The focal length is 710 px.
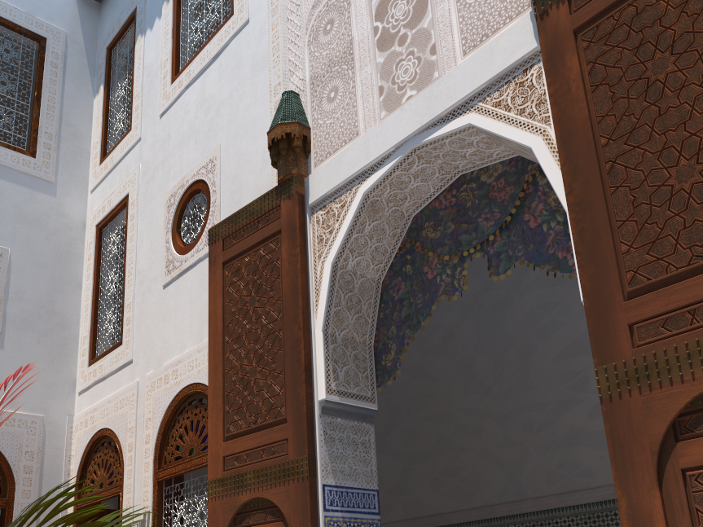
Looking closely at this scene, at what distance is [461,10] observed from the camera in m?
2.53

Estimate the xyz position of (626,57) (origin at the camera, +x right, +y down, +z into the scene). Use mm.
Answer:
(682, -501, 1909)

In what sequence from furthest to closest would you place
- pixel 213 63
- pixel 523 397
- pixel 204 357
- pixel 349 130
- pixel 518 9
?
pixel 523 397 > pixel 213 63 > pixel 204 357 > pixel 349 130 > pixel 518 9

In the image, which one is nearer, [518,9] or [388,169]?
[518,9]

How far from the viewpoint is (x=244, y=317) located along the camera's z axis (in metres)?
2.87

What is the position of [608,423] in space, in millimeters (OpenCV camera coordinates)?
(593, 366, 1628)

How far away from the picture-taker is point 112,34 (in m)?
5.27

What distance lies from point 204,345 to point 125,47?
2712 mm

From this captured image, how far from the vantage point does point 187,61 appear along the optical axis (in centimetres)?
421

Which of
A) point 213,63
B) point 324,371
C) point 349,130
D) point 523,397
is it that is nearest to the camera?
point 324,371

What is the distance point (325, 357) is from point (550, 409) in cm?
237

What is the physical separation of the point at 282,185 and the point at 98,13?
3.46 meters

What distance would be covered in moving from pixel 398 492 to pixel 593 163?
150 inches

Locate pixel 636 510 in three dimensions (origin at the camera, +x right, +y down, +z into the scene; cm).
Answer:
(63, 54, 152)

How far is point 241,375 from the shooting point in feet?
9.13

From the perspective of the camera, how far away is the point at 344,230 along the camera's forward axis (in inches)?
105

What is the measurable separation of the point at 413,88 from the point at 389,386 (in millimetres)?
3324

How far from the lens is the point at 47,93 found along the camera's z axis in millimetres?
5014

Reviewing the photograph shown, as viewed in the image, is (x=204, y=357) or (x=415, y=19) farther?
(x=204, y=357)

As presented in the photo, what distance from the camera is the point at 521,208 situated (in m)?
2.46

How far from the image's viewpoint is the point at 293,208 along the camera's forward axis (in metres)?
2.85

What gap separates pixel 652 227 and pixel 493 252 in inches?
32.0

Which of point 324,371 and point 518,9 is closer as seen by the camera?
point 518,9
